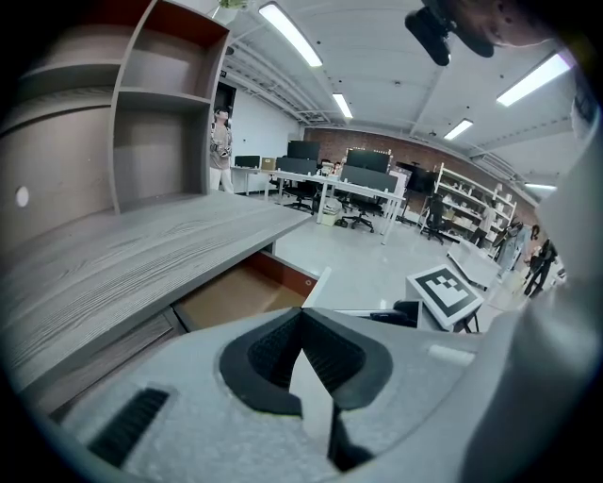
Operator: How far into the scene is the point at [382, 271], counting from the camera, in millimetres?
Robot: 1475 millimetres.
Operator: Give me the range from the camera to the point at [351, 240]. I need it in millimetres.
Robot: 2085 millimetres.
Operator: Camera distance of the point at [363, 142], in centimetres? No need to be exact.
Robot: 408 centimetres.
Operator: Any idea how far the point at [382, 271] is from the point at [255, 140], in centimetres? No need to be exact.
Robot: 411 centimetres.
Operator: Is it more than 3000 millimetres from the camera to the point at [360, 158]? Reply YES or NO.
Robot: NO.
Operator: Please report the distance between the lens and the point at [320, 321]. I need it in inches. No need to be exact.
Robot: 3 inches.
